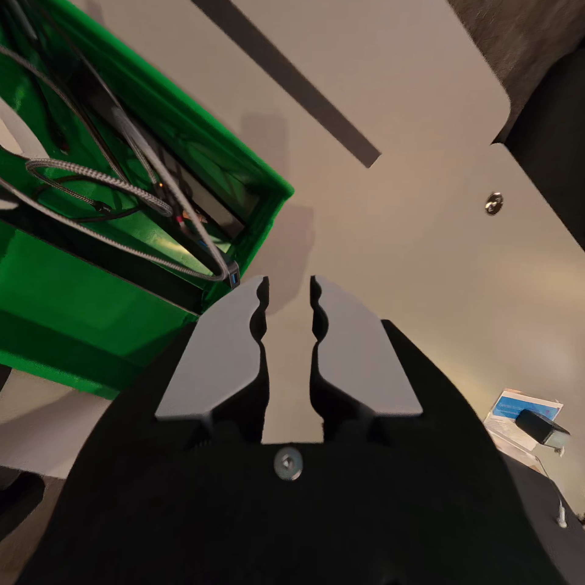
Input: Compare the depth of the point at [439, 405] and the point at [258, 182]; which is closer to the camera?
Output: the point at [439, 405]
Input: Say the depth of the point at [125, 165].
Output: 251mm
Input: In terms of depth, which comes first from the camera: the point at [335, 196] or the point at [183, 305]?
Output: the point at [183, 305]
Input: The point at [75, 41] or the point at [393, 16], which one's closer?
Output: the point at [75, 41]
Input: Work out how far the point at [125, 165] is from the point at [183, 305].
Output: 157mm
